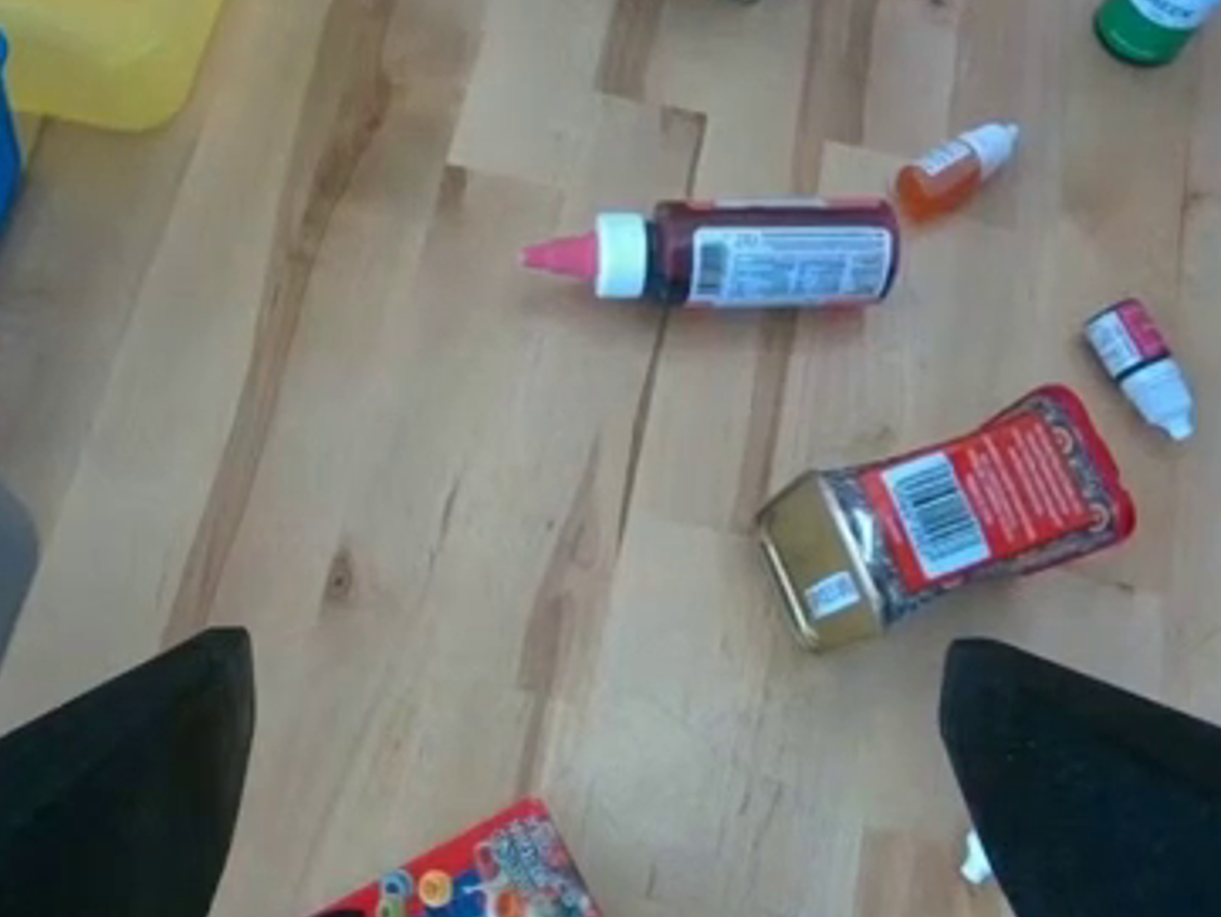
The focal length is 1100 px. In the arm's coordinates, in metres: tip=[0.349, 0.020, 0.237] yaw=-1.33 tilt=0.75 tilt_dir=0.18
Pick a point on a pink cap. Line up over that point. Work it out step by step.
Pink cap: pixel (566, 258)
Where the gripper would land: (513, 848)
Error right in the image ≈ 0.019 m
Error up in the image ≈ 0.183 m
Image right, in the arm's axes = (cos(yaw), sin(yaw)) = (cos(-1.33), sin(-1.33)) = (0.238, -0.971)
Image up, in the arm's axes = (-sin(yaw), cos(yaw)) = (0.971, 0.238)
Move = error right · image right + error up · image up = 0.019 · (0.238, -0.971) + 0.183 · (0.971, 0.238) = (0.182, 0.025) m
Goal = tip + move = (0.349, 0.020) + (0.182, 0.025) = (0.531, 0.045) m
Length of the move = √(0.182² + 0.025²) = 0.184 m
Already lined up (within 0.02 m)? 0.184 ≥ 0.02, so no
